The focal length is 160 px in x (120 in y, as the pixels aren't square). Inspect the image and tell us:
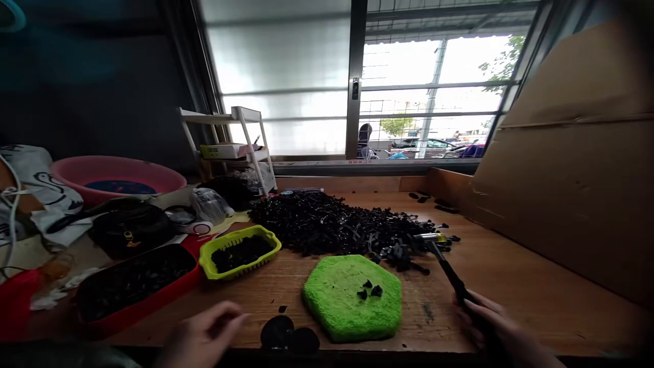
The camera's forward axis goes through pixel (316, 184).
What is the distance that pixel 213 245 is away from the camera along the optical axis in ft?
1.509

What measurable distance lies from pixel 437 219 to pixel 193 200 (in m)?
0.909

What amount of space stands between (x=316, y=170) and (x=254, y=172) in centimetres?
34.7

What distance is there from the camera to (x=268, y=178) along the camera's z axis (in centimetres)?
85.4

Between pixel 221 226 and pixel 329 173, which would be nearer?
pixel 221 226

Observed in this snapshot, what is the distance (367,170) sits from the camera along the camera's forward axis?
944mm

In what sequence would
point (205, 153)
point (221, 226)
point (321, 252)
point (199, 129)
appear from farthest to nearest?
point (199, 129) → point (205, 153) → point (221, 226) → point (321, 252)

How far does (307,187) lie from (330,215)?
1.463 feet

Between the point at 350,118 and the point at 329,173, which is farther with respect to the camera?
the point at 329,173

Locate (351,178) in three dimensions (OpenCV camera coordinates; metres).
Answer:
(0.210, -0.050, 0.970)

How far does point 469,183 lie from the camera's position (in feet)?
2.150

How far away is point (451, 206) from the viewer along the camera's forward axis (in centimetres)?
76.2

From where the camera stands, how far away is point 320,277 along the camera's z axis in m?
0.349

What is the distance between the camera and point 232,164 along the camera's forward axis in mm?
972

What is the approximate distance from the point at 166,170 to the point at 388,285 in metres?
1.068

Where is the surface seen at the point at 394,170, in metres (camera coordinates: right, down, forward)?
(0.465, -0.112, 0.956)

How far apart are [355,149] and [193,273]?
0.907 meters

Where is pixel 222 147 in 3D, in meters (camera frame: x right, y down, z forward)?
(-0.405, -0.213, 0.687)

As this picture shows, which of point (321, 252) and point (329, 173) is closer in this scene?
point (321, 252)

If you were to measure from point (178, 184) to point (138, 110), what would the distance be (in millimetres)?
550

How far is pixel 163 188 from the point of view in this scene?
0.776 meters

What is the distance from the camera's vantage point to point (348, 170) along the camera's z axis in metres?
0.946

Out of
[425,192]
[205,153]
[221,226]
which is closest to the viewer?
[221,226]
